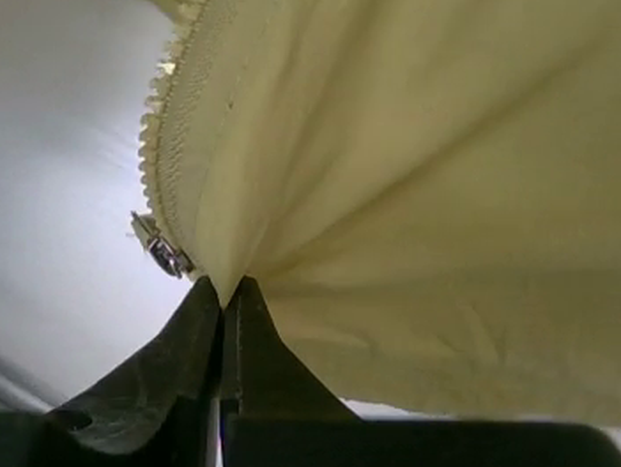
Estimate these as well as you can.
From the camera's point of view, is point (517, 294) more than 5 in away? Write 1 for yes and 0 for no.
1
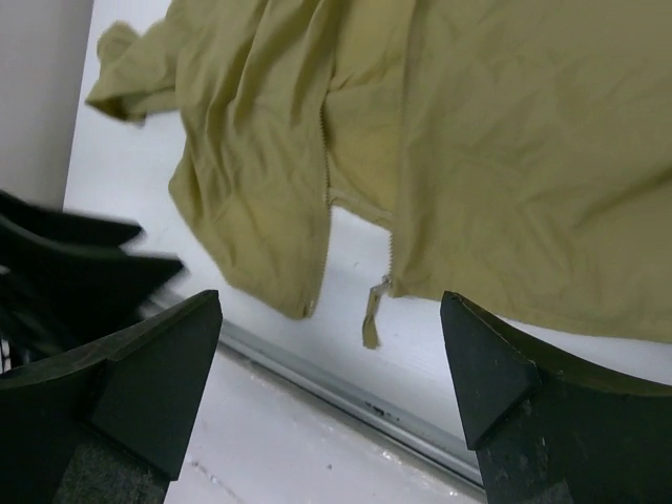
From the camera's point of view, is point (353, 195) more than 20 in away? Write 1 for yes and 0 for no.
0
